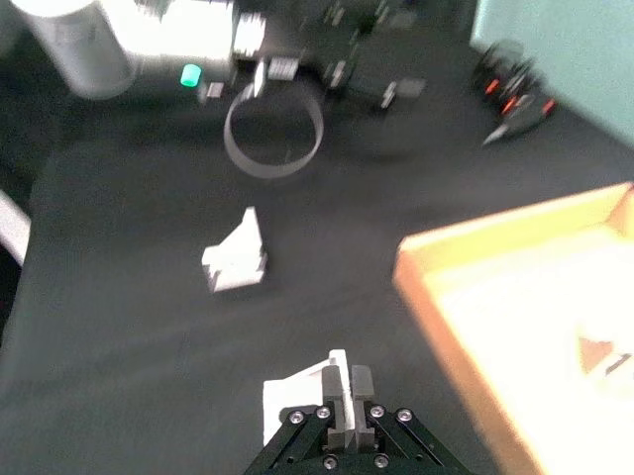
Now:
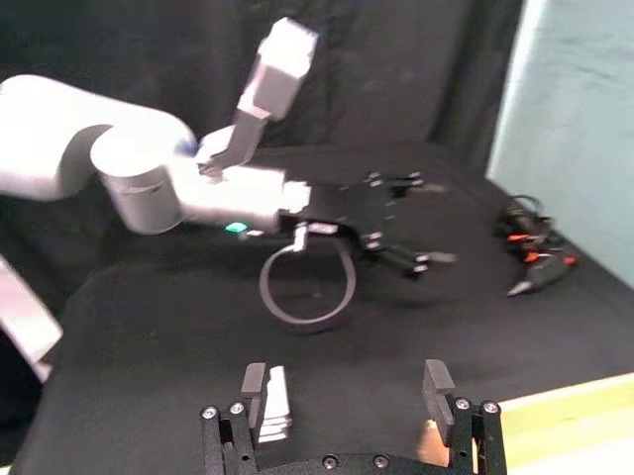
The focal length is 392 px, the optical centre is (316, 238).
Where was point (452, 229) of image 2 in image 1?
[428, 87]
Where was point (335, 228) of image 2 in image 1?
[295, 64]
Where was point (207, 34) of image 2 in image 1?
out of view
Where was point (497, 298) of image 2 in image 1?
[472, 149]
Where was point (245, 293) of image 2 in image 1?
[214, 162]
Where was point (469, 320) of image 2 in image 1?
[442, 169]
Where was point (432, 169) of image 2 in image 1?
[408, 32]
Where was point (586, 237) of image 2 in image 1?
[571, 101]
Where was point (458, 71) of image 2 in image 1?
out of view
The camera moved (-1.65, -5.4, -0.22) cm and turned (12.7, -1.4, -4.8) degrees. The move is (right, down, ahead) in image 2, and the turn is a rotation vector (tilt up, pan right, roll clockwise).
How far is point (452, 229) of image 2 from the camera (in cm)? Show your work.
Match in image 1: (428, 87)
Lens distortion: small
Corrected for the turn = (428, 87) rotated by (-12.7, 1.4, 4.8) degrees = (440, 189)
Parallax in y = 189 - 229 = -40 px
Pixels from centre = 189 - 238 = -49 px
Depth = (focal length · move down - pixels from centre · move ahead) / parallax = (392 · (-5.4) - (-49) · (-0.22)) / (-40) = (-2116.8 - 10.78) / (-40) = -2127.58 / (-40) = 53.2 cm
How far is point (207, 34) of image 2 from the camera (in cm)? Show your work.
Match in image 1: out of view, so can't triangulate
Depth by eye ≈ 68.8 cm
